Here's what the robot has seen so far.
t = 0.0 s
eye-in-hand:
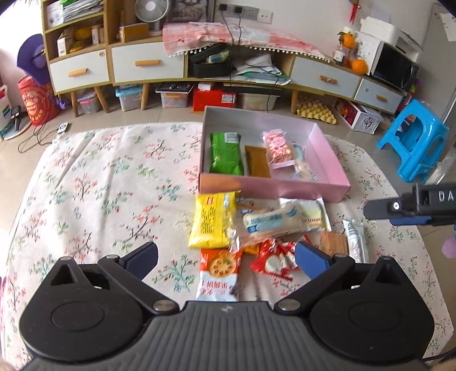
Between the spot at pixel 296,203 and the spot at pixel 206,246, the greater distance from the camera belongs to the spot at pixel 296,203.
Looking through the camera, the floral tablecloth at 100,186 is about 30.3 cm away.
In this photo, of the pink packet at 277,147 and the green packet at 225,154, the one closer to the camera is the green packet.
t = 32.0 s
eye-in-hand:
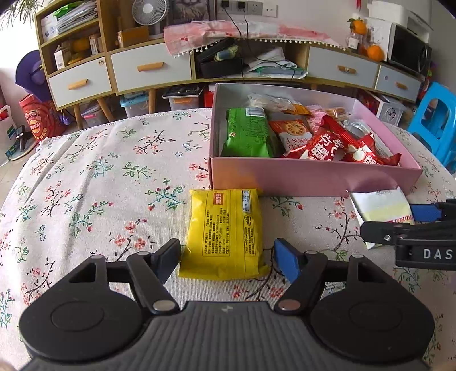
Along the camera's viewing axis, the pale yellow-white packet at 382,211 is 16.8 cm out.
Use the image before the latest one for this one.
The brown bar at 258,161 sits 36.4 cm from the camera.
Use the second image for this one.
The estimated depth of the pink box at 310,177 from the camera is 17.9 cm.
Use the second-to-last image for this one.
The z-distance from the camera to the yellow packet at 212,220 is 26.2 cm.
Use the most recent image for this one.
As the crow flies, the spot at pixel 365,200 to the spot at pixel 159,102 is 107.6 cm.
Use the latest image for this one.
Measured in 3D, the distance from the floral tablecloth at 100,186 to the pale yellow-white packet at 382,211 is 30.1 cm.
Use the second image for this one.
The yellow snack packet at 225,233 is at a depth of 14.7 cm.
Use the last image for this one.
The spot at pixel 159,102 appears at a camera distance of 100.2 cm.
